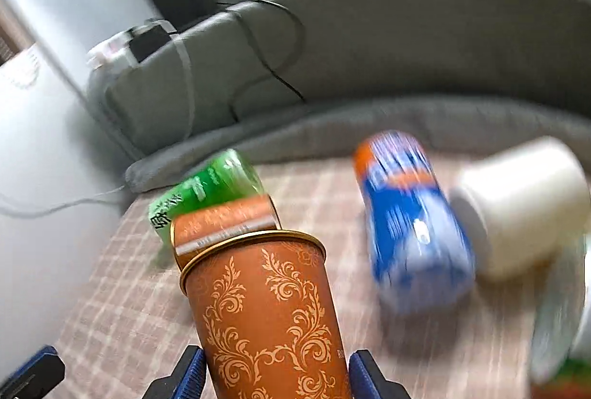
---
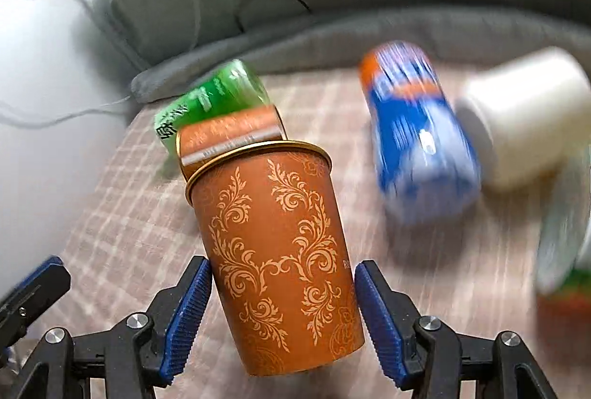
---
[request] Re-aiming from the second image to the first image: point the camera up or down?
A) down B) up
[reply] B) up
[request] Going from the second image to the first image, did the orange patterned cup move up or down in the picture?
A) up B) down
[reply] B) down
